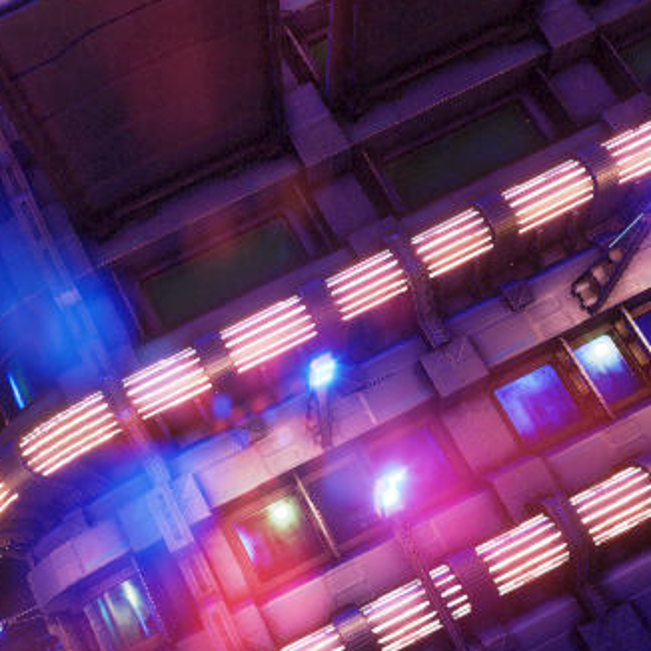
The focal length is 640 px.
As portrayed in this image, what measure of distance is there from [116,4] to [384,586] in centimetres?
869

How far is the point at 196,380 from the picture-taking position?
968 centimetres

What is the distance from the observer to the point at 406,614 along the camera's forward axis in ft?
28.1

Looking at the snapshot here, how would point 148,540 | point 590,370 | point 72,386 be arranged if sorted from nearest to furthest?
point 148,540
point 72,386
point 590,370

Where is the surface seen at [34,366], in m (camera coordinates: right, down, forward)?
(-5.40, 0.77, 11.35)

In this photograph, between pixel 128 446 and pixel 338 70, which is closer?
pixel 128 446

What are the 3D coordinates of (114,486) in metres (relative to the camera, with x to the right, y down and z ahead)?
(-3.48, 2.65, 9.94)

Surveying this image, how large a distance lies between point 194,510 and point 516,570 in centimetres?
481

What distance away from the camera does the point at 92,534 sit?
9.60 meters

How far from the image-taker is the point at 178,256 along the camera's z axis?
11.8m

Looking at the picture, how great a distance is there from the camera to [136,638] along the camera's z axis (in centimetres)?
993

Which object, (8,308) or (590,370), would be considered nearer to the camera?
(8,308)

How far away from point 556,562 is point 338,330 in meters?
4.67

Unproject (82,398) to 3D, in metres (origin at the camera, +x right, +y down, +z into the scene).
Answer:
(-3.98, 1.20, 10.02)

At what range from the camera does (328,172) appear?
1221cm

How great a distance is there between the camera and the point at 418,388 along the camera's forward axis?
419 inches

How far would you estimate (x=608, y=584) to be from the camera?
9693mm

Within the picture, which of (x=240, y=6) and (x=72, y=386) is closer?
(x=240, y=6)

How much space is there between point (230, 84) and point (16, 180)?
14.1ft

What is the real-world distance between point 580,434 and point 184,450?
650cm

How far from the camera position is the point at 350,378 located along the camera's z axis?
1053 centimetres

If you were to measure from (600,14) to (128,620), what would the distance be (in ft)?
45.4

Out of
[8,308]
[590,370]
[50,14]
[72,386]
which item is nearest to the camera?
[50,14]
